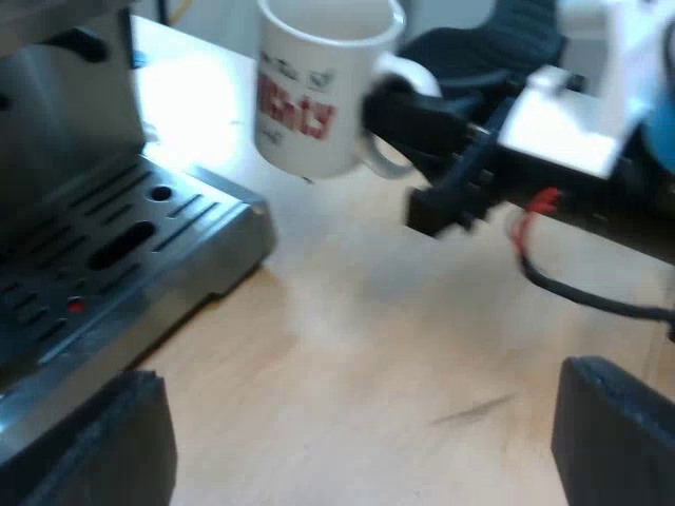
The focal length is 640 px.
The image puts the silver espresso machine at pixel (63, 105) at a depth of 43.6 centimeters.
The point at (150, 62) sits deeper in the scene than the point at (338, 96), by 38.0 centimeters.
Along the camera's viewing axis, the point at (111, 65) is 45.3 centimeters out.
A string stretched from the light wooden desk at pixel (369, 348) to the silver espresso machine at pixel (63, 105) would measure 26.8 centimeters.
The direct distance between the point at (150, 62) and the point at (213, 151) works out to 19.0 centimeters.
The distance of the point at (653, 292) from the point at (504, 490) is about 23.9 centimeters.
